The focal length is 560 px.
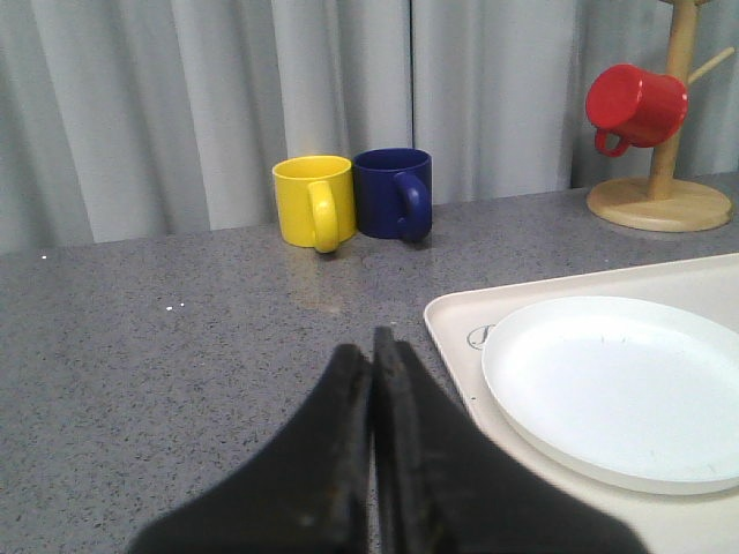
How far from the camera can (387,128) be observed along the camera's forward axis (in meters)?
0.670

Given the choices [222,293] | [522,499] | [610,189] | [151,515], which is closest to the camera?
[522,499]

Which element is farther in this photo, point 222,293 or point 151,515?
point 222,293

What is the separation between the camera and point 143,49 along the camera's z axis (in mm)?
632

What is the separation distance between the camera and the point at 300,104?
0.644m

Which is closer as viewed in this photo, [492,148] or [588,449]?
[588,449]

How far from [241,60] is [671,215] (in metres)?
0.497

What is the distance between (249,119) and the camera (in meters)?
0.658

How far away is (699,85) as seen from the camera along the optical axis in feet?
2.337

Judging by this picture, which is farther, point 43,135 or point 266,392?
point 43,135

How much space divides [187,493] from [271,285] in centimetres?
24.6

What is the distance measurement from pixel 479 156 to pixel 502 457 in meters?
0.671

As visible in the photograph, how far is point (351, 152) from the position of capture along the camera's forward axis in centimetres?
70.0

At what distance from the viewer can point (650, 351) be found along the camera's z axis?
41.2cm

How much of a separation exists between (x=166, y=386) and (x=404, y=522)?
1.257ft

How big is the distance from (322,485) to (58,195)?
724 mm

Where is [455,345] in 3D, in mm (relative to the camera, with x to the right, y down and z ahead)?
(66, 73, 438)

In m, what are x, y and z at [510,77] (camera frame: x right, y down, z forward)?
(0.165, -0.204, 0.670)

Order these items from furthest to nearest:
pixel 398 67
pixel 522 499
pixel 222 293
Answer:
pixel 398 67, pixel 222 293, pixel 522 499

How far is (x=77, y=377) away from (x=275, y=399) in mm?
162

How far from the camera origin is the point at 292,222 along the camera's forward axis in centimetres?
62.0

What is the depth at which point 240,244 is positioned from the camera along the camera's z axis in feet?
2.118

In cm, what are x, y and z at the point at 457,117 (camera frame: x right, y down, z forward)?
(10.5, -16.2, 68.3)
